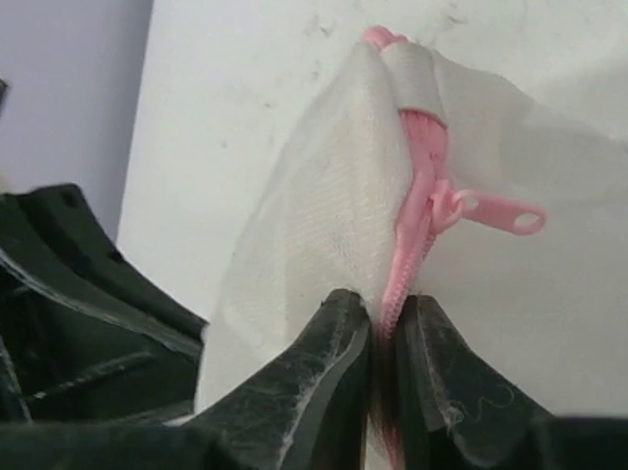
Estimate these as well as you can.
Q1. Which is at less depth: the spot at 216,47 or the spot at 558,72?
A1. The spot at 558,72.

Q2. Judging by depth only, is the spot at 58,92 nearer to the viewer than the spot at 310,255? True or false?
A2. False.

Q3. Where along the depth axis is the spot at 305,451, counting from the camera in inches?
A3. About 2.6 inches.

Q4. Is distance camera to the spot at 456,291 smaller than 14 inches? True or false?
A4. True.

